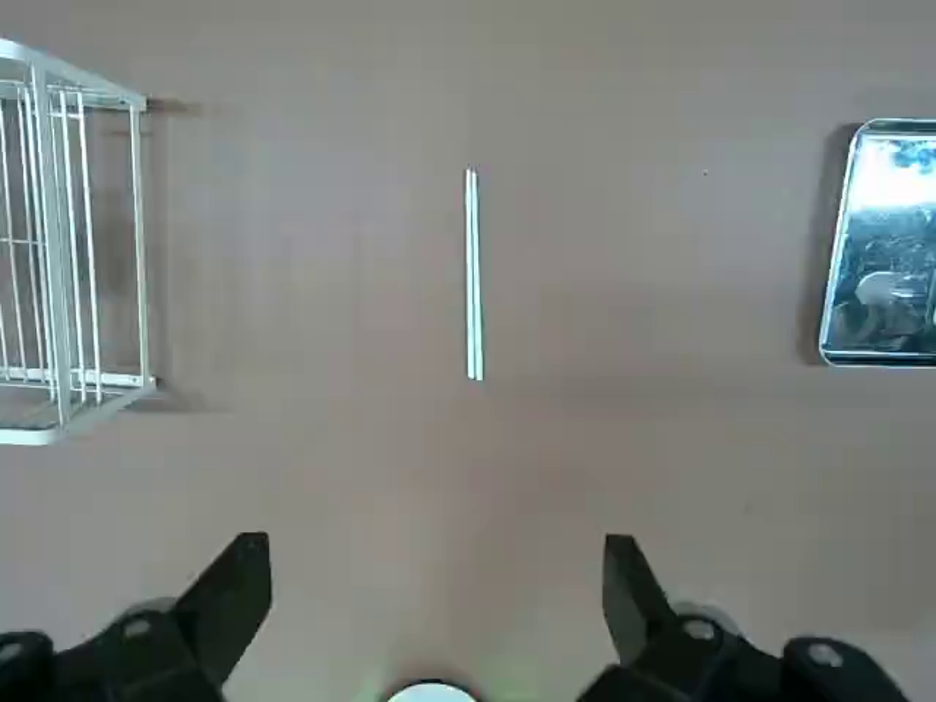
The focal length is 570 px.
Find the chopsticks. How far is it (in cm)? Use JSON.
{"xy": [473, 277], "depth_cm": 62.6}
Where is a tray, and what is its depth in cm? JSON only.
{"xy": [876, 242], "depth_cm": 61.7}
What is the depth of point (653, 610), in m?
0.105
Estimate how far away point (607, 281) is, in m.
0.629
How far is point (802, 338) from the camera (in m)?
0.644
